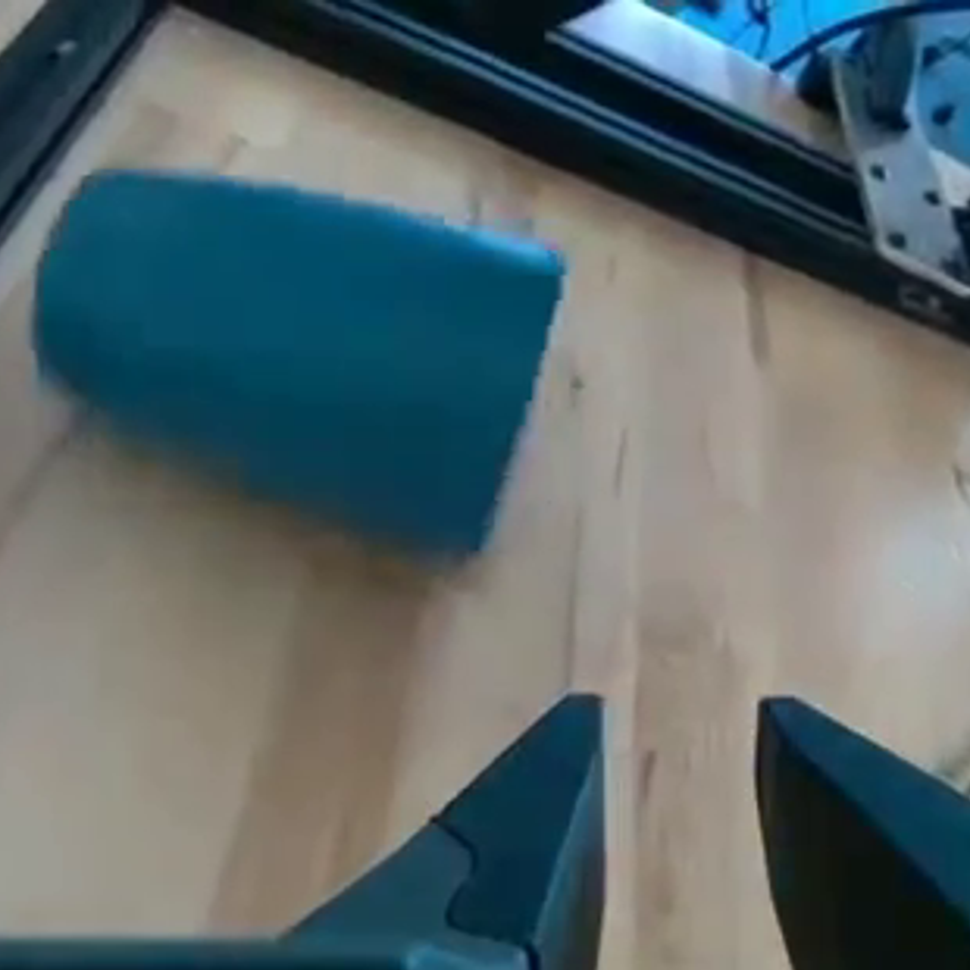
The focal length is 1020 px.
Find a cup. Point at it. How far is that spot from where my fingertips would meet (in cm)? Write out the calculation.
Where the fingertips would meet: at (696, 750), depth ≈ 11.0 cm
Cup: at (298, 345), depth ≈ 20.5 cm
Ahead = object depth - fingertip depth = 20.5 - 11.0 = 9.5 cm
Right of the fingertips ≈ -7.1 cm
Down from the fingertips ≈ -6.5 cm
Total distance = √(ahead² + right² + down²) = √(9.5² + (-7.1)² + (-6.5)²) = 13.5 cm
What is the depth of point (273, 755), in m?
0.212
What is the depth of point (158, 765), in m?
0.201
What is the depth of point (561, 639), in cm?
26.1
